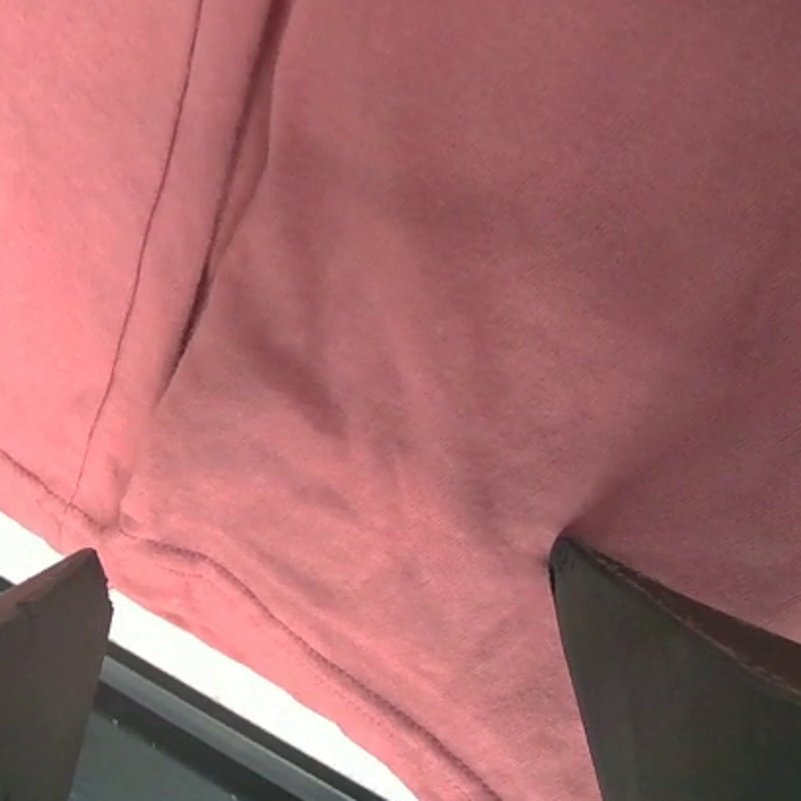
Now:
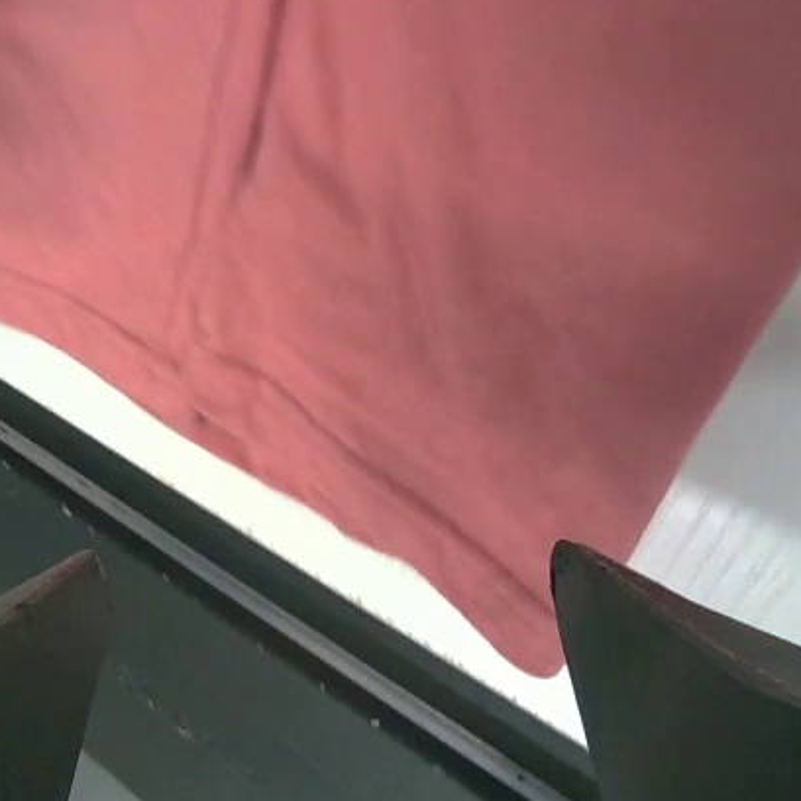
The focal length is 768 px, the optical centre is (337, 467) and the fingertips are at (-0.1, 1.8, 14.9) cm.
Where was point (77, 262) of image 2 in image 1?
out of view
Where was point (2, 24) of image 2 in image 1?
out of view
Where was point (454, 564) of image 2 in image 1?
[434, 776]
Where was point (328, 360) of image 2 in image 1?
[293, 563]
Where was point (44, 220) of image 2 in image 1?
out of view
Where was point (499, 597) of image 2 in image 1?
out of view
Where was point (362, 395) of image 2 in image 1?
[334, 601]
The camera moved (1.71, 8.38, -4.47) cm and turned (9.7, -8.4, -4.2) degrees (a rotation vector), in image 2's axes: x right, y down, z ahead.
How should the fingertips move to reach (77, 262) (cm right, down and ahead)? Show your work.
Same point in image 1: out of view, so can't triangulate
Depth by eye ≈ 26.4 cm
Right of the camera = (x - centre x) · depth / focal length = (77 - 337) · 26.4 / 768 = -8.9 cm
Down from the camera = (y - centre y) · depth / focal length = (262 - 467) · 26.4 / 768 = -7.0 cm
From the fingertips = (right, down, depth) - fingertips = (-8.9, -7.0, 26.4) - (-0.1, 1.8, 14.9) = (-8.8, -8.8, 11.5) cm
Is that point where the fingertips would close? no
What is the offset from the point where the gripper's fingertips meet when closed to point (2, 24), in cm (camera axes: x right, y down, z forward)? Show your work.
Same point in image 1: out of view, so can't triangulate
Depth by eye ≈ 24.6 cm
Right of the camera = (x - centre x) · depth / focal length = (2 - 337) · 24.6 / 768 = -10.7 cm
Down from the camera = (y - centre y) · depth / focal length = (24 - 467) · 24.6 / 768 = -14.2 cm
From the fingertips = (right, down, depth) - fingertips = (-10.7, -14.2, 24.6) - (-0.1, 1.8, 14.9) = (-10.6, -16.0, 9.7) cm
Is that point where the fingertips would close? no
